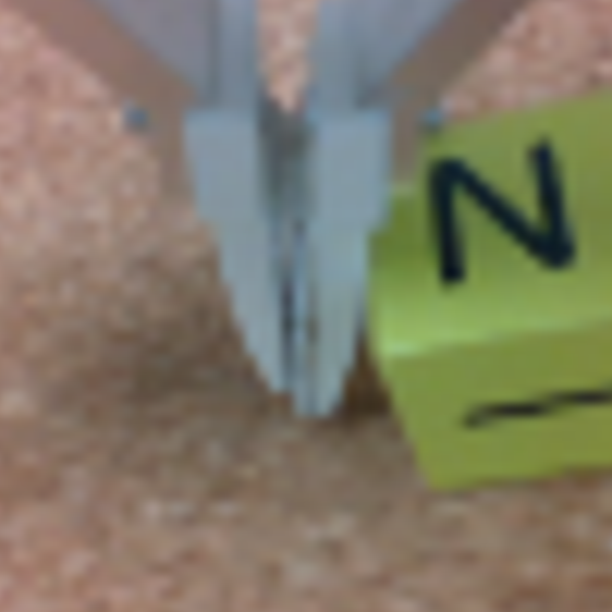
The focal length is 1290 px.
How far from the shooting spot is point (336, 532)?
174mm

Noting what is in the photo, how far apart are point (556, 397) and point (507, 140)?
0.113ft

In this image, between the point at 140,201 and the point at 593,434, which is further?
the point at 140,201

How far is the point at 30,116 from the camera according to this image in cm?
23.7

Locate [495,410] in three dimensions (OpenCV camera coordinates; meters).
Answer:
(0.025, 0.014, 0.172)

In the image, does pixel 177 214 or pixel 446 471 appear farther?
pixel 177 214

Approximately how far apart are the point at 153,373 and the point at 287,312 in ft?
0.099

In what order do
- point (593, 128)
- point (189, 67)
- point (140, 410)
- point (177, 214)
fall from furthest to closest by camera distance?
point (177, 214), point (140, 410), point (593, 128), point (189, 67)

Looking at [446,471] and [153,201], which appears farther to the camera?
[153,201]

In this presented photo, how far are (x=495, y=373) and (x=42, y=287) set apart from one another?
8.5cm

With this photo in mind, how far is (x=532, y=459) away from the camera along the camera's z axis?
0.171 metres

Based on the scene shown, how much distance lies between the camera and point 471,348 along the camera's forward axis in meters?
0.158

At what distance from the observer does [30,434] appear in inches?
7.76

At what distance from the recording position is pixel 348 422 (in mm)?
183

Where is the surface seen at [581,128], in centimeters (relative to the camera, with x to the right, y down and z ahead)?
(3.6, -2.3, 16.7)

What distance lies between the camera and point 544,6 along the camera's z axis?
0.219 metres

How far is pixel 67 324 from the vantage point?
0.207m

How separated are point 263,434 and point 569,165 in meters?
0.058

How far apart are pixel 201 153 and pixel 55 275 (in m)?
0.068

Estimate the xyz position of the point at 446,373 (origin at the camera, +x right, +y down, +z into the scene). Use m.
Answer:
(0.018, 0.009, 0.162)

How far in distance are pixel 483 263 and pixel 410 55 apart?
1.19 inches

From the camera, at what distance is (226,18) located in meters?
0.158

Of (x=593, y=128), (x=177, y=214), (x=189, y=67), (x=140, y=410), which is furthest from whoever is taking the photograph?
(x=177, y=214)
